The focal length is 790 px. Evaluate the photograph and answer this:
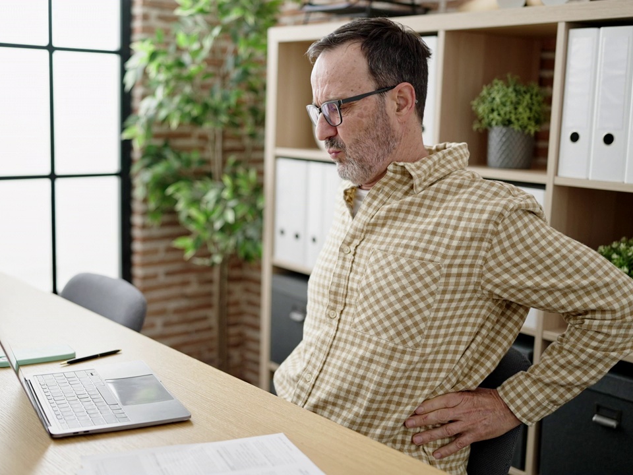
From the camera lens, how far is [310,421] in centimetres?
138

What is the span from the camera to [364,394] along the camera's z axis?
5.51 ft

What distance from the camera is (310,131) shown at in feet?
10.2

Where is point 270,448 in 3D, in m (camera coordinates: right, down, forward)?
(-0.07, 0.34, 1.25)

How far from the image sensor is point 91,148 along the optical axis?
3.59 metres

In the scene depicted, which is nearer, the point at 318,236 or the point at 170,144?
the point at 318,236

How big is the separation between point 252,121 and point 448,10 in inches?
42.0

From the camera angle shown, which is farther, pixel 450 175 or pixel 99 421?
pixel 450 175

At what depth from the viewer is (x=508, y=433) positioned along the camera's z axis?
64.8 inches

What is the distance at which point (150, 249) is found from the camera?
372cm

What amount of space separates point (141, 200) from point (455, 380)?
7.63ft

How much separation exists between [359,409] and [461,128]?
1192mm

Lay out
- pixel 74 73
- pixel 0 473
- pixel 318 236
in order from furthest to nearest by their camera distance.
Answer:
pixel 74 73 → pixel 318 236 → pixel 0 473

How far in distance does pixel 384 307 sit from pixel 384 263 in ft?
0.31

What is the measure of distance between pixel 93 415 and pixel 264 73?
2624mm

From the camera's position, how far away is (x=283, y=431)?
1341 mm

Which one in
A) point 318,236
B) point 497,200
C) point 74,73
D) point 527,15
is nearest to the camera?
point 497,200

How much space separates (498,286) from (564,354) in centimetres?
19

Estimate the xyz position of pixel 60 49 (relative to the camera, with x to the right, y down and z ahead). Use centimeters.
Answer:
(-112, -82, 342)

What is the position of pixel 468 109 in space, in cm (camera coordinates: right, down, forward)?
(49, -42, 257)

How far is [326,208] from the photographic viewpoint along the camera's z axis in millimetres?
2815

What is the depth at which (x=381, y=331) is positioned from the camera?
5.47 feet
